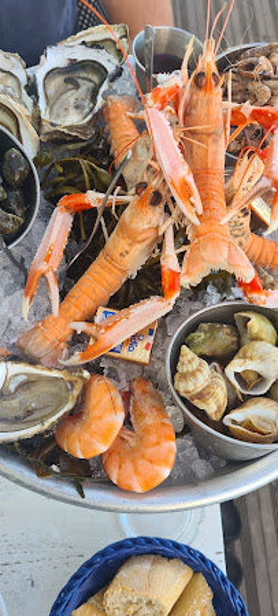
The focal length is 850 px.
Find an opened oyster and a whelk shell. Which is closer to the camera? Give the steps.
Opened oyster: at (71, 89), depth ≈ 73.0 cm
Whelk shell: at (200, 383), depth ≈ 61.0 cm
Depths: 61.0 < 73.0
Answer: whelk shell
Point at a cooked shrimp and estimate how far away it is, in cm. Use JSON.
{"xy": [143, 442], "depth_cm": 63.1}
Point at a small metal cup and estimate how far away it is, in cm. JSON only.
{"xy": [165, 45], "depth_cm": 76.0}
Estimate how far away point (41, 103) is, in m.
0.705
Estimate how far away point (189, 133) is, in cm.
63.4
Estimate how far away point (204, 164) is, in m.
0.631
